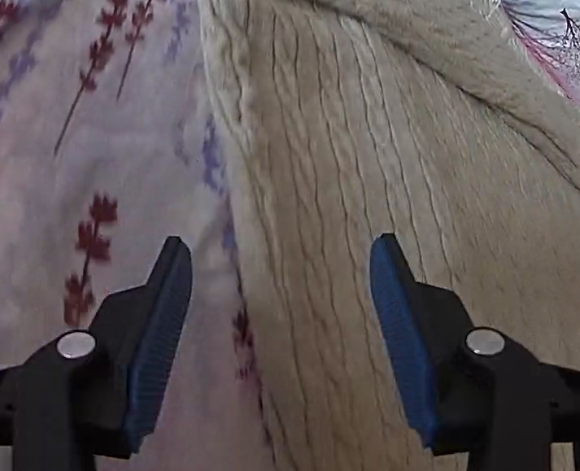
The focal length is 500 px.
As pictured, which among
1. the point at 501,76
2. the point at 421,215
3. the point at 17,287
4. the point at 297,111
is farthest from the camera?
the point at 501,76

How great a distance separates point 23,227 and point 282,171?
84mm

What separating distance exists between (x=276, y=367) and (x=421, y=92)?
179 mm

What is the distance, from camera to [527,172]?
1.083 ft

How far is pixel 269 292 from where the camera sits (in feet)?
0.462

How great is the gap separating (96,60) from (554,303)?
283mm

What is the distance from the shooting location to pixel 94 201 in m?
0.126

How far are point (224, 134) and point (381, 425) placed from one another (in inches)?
4.27

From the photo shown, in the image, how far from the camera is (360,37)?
0.746 feet

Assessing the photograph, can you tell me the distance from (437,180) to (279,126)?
0.285 ft

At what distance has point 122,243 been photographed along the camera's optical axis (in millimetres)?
128

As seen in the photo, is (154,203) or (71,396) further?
(154,203)

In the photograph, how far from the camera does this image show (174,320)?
0.102m

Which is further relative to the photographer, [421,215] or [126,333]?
[421,215]

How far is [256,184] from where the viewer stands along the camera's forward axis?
0.497 feet

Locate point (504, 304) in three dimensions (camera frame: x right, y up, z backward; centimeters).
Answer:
(10.7, -3.9, -23.6)

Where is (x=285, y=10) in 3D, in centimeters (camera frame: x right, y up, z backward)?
(-0.2, 9.3, -19.2)

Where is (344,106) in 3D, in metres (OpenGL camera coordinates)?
(0.023, 0.054, -0.203)

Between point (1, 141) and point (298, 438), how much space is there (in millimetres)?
113

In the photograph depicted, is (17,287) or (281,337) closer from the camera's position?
(17,287)

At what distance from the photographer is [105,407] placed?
71 mm

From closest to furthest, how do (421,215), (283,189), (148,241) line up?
(148,241)
(283,189)
(421,215)

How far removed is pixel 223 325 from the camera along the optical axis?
0.140 m
